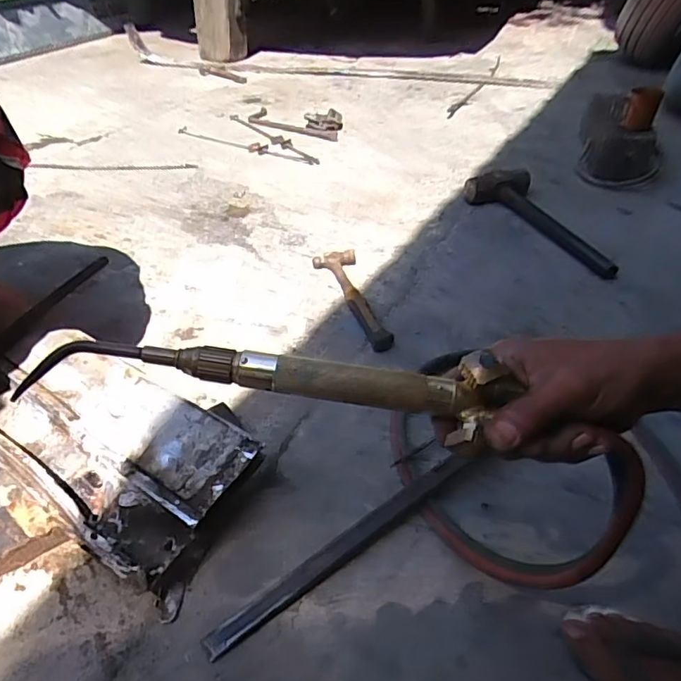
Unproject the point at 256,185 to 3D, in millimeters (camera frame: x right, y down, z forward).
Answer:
(-232, -415, 1456)

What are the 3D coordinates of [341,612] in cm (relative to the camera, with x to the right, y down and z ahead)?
(0.0, 29.8, 56.8)

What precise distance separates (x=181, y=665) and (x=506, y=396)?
1.389 feet

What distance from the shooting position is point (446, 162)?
1655 millimetres

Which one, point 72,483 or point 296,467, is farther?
point 296,467

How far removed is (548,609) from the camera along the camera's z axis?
0.586 metres

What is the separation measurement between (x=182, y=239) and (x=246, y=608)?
2.911ft

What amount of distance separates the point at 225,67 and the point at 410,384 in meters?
2.583

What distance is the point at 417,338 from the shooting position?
960 mm

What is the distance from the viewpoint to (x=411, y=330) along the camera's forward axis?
97.7 centimetres

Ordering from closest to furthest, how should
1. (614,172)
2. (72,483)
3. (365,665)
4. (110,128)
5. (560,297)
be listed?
(365,665) < (72,483) < (560,297) < (614,172) < (110,128)

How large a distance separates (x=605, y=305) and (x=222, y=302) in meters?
0.721

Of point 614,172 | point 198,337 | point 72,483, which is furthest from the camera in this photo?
point 614,172

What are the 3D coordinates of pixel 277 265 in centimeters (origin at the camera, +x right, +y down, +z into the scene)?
(-13.9, -15.7, 114.4)

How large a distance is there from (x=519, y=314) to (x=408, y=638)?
67.2cm

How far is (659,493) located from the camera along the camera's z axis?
0.710 m

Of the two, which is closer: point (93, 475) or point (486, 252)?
point (93, 475)

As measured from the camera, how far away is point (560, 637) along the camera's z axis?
556 mm

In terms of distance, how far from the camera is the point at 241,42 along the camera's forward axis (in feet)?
8.259

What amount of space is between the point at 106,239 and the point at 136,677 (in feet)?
3.233

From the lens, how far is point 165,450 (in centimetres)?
61.5

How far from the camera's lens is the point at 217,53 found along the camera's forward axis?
2.531 m

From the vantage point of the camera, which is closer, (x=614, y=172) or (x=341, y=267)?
(x=341, y=267)
